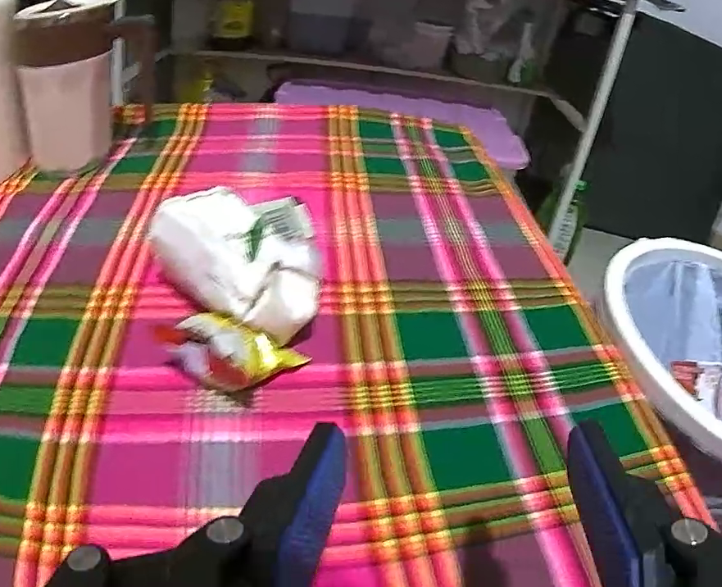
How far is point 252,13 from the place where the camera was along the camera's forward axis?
106.3cm

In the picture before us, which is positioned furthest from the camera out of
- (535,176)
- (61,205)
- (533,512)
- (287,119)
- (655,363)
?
(535,176)

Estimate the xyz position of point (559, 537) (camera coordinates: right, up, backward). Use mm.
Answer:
(75, -98, -173)

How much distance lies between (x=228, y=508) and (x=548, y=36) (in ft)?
4.44

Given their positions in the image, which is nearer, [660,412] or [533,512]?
[533,512]

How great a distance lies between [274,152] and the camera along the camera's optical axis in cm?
40.4

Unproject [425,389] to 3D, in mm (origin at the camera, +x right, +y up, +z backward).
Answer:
(29, -45, -230)

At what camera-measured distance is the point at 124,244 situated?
0.959ft

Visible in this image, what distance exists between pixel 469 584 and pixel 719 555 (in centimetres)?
12.2

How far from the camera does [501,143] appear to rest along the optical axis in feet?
3.21

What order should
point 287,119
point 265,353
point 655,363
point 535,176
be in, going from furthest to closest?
point 535,176 → point 287,119 → point 655,363 → point 265,353

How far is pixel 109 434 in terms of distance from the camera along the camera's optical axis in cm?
19.2

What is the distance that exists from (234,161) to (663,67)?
4.038ft

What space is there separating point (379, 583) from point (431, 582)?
1.9 centimetres

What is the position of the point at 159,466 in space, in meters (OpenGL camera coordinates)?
(-0.084, -0.068, -0.184)

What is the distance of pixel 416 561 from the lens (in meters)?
0.16

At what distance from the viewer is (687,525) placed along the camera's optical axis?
6.5 cm

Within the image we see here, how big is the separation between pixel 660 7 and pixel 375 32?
2.137 feet

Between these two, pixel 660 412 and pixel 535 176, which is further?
pixel 535 176

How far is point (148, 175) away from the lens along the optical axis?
360 mm

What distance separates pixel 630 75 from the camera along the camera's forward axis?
3.634 feet

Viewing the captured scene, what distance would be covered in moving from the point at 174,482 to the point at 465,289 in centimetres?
19.2

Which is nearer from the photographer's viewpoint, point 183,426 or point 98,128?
point 183,426
